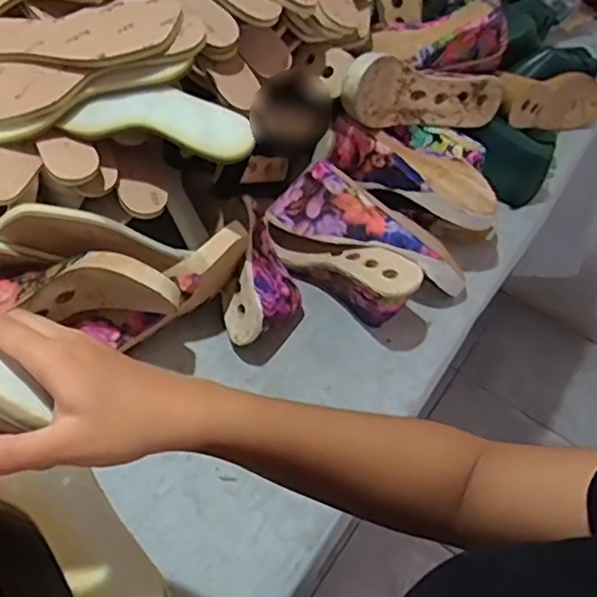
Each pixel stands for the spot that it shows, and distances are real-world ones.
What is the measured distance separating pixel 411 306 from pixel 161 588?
46.8 centimetres

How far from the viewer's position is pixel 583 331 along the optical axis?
1.728 m

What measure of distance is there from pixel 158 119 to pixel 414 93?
1.104 ft

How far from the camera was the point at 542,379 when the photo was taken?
1673 mm

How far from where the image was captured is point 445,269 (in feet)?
2.403

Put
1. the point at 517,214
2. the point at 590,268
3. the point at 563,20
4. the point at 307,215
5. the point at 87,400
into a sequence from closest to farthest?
the point at 87,400, the point at 307,215, the point at 517,214, the point at 563,20, the point at 590,268

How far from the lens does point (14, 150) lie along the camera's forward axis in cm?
61.8

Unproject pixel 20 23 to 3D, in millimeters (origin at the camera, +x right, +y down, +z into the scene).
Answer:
(-289, -285, 621)

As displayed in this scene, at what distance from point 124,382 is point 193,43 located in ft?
1.317

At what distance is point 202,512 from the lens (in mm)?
596

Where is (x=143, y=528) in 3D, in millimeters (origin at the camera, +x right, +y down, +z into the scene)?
(-145, 213, 572)

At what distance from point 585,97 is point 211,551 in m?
0.839

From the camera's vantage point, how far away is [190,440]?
338 millimetres

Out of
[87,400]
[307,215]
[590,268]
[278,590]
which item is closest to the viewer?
[87,400]

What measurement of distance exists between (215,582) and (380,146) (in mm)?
519

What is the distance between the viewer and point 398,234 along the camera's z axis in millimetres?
721

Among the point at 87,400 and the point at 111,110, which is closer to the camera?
the point at 87,400

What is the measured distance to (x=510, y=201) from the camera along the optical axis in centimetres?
89.3

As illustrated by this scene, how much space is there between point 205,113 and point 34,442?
1.288ft

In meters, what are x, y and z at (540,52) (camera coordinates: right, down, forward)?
(0.353, -0.366, 0.971)

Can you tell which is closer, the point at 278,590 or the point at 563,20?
the point at 278,590

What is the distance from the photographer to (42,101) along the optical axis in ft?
1.969

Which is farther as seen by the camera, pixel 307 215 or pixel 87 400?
pixel 307 215
